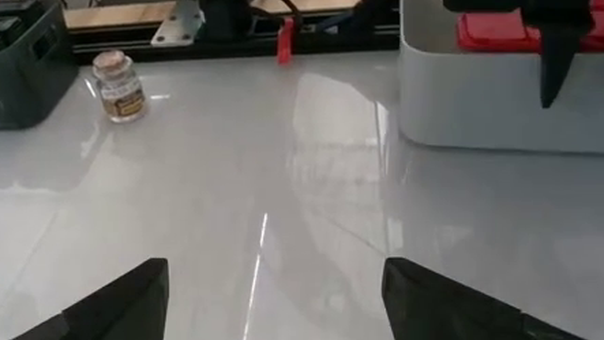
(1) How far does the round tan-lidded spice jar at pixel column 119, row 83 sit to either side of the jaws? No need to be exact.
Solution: The lateral shift required before the jaws line up with the round tan-lidded spice jar at pixel column 119, row 83 is 12 centimetres left.
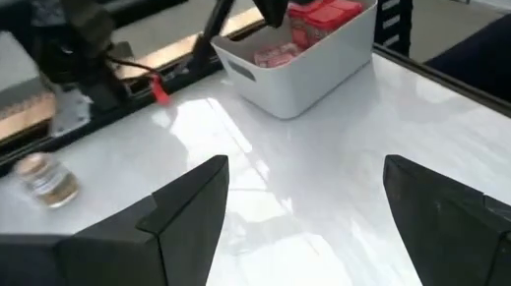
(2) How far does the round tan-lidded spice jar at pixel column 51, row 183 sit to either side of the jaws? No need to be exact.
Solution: The lateral shift required before the jaws line up with the round tan-lidded spice jar at pixel column 51, row 183 is 26 centimetres left.
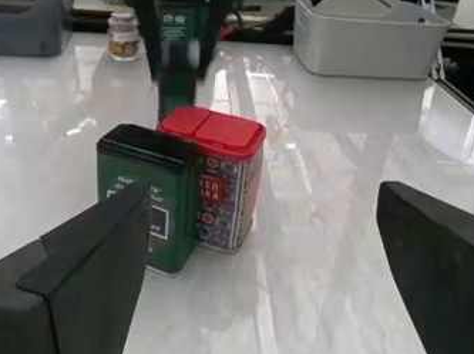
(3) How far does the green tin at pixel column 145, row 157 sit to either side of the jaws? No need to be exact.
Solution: The lateral shift required before the jaws line up with the green tin at pixel column 145, row 157 is 6 centimetres left.
